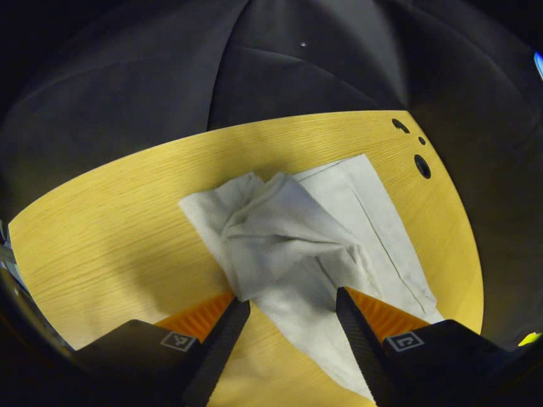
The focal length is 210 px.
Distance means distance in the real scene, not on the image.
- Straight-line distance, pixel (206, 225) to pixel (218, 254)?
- Roughly 25 millimeters in a straight line.
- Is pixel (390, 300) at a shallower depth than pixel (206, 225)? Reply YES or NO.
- NO.
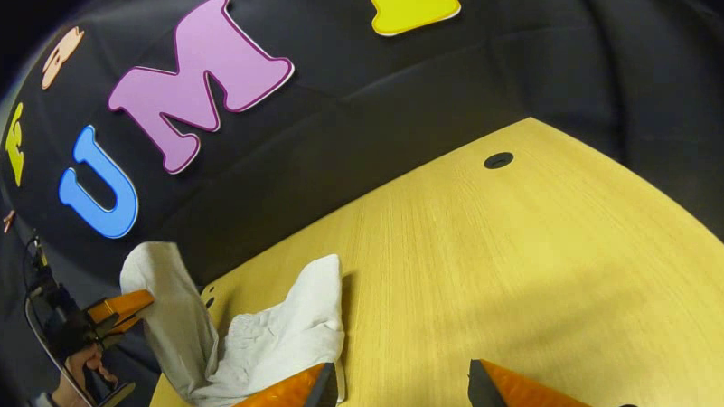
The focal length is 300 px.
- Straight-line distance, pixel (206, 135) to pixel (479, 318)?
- Roughly 629 millimeters in a straight line.
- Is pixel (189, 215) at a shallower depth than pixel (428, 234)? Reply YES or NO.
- NO.
